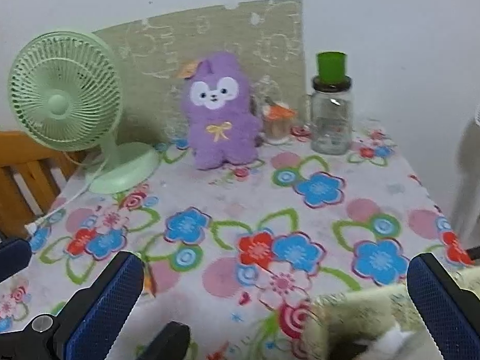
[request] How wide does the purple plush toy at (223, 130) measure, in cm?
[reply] 12.1 centimeters wide.
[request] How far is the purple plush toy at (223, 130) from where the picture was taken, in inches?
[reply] Maybe 22.2 inches.
